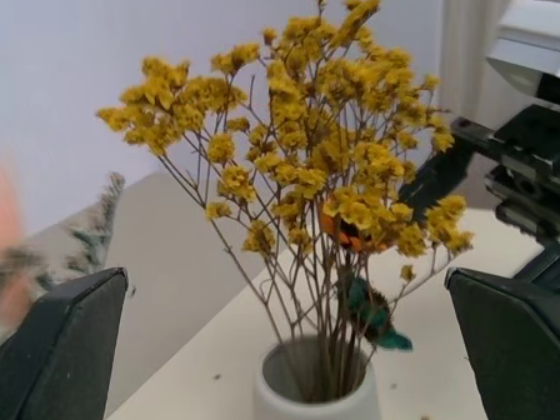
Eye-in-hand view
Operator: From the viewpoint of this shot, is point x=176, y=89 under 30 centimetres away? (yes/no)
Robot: Yes.
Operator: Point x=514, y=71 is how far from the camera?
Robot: 20.7 centimetres.
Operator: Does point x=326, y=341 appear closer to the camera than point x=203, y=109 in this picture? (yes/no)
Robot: No.
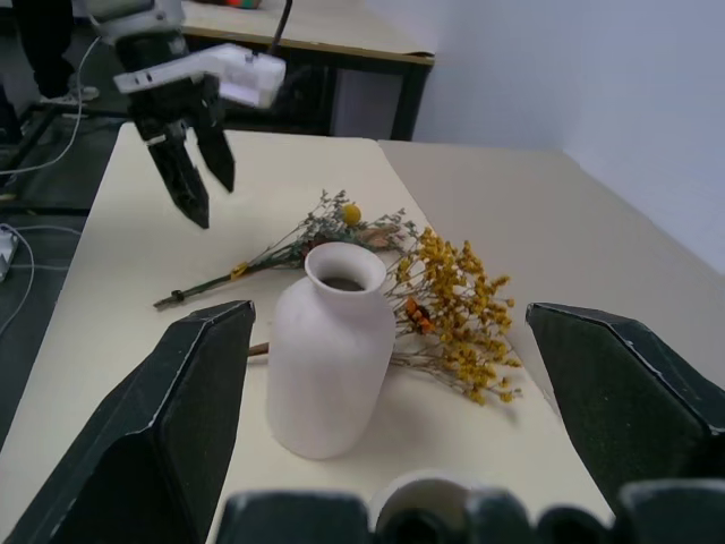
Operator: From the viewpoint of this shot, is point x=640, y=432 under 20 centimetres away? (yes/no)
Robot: Yes.
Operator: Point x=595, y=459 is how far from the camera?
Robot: 8.0 centimetres.
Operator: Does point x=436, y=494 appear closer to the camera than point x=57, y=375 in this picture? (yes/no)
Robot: Yes.
